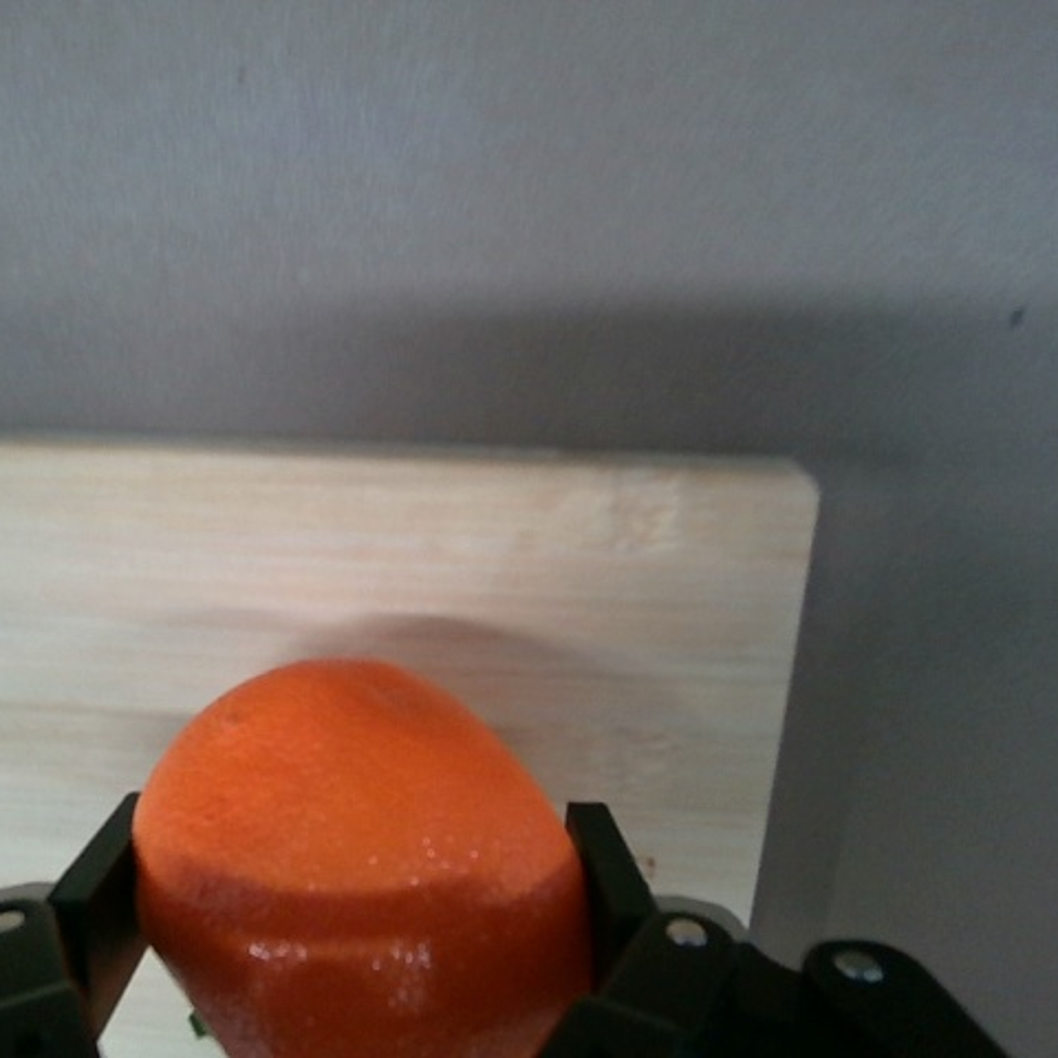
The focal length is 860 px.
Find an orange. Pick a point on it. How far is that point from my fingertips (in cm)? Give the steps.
Where the fingertips would meet: at (367, 861), depth ≈ 16.4 cm
Orange: at (358, 891), depth ≈ 11.6 cm
Forward = object depth - fingertip depth = 11.6 - 16.4 = -4.8 cm
Right of the fingertips ≈ 0.2 cm
Down from the fingertips ≈ -1.4 cm
Total distance = √(forward² + right² + down²) = √((-4.8)² + 0.2² + (-1.4)²) = 5.0 cm
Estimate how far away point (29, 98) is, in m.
0.16
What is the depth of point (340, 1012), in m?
0.11
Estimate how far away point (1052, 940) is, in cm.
19.7
